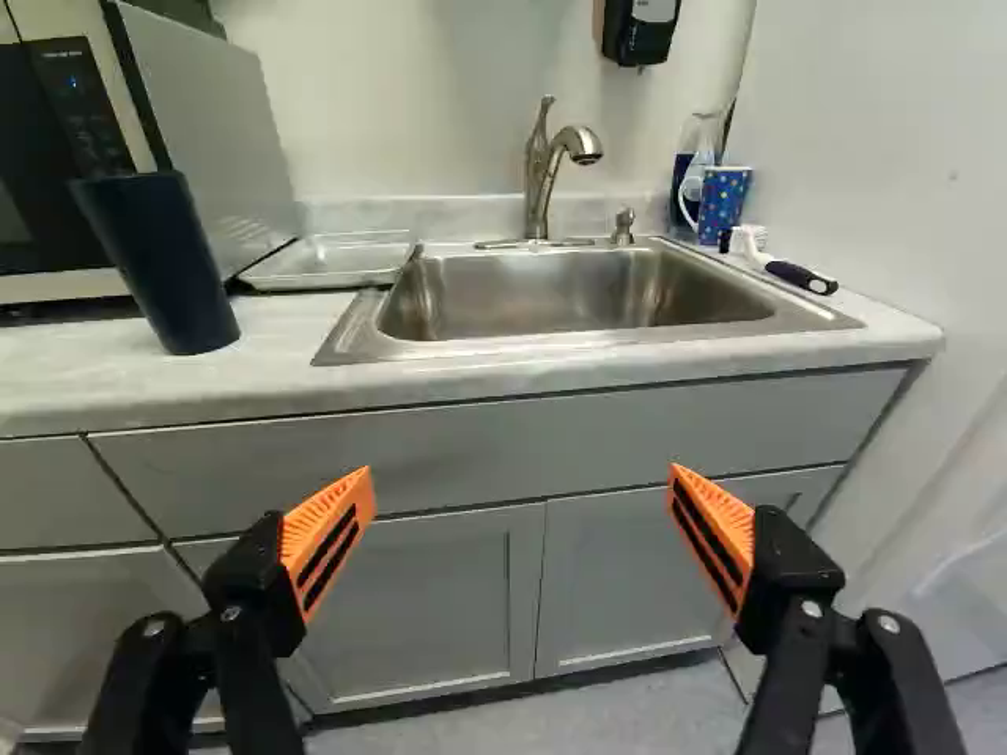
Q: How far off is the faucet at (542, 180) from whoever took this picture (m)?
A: 0.710 meters
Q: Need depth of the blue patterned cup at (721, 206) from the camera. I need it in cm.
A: 75.5 centimeters
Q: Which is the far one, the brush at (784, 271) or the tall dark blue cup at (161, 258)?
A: the brush
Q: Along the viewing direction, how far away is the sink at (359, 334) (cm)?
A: 43.7 centimeters
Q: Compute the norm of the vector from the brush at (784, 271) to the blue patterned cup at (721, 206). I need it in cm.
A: 24.7 centimeters
